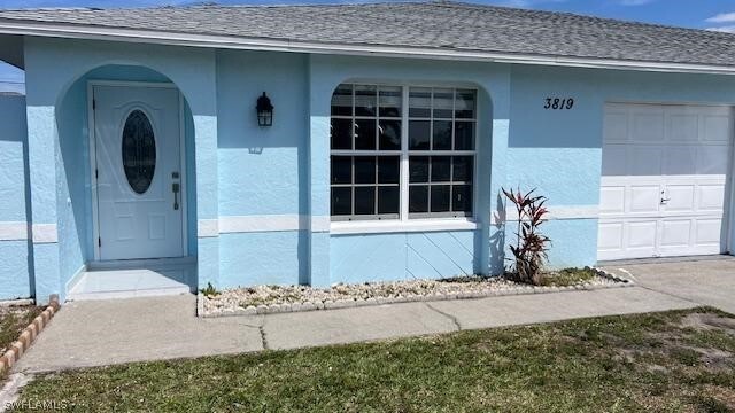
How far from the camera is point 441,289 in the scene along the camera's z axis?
7184 mm

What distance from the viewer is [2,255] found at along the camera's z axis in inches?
250

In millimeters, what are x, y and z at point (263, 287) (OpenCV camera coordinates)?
(-1311, 1021, 7066)

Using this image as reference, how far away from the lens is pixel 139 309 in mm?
6219

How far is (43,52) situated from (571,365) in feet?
20.3

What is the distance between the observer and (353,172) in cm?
743

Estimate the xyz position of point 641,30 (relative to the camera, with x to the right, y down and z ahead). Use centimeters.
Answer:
(498, -321, 1020)

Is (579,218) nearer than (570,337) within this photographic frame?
No

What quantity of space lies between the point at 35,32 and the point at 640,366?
659 centimetres

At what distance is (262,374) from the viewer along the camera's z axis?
178 inches

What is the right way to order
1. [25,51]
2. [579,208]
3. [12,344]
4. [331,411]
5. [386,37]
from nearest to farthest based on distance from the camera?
[331,411]
[12,344]
[25,51]
[386,37]
[579,208]

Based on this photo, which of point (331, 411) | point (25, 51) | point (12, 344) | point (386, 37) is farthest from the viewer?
point (386, 37)

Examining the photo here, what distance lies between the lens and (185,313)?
6.09 metres

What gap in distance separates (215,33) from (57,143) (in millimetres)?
2177

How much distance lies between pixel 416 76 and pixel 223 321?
3.86 metres

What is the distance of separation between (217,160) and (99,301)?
212cm

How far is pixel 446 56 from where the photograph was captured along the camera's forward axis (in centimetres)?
700

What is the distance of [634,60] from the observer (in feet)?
25.7

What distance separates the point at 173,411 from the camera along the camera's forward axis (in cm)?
389

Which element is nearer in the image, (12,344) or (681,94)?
(12,344)

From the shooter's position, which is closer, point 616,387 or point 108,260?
point 616,387

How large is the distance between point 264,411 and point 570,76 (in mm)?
6437

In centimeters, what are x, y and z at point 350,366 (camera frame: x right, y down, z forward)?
(-14, 135, 471)
